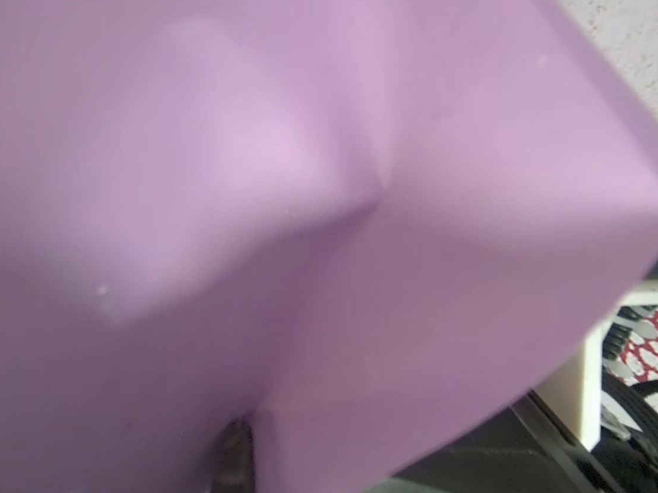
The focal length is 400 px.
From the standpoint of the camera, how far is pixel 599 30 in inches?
20.93

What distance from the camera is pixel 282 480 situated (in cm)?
7.9

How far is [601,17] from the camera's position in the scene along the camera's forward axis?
0.528 metres

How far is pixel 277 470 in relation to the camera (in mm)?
81

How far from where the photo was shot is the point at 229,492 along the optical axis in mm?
69

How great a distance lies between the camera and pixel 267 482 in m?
0.078
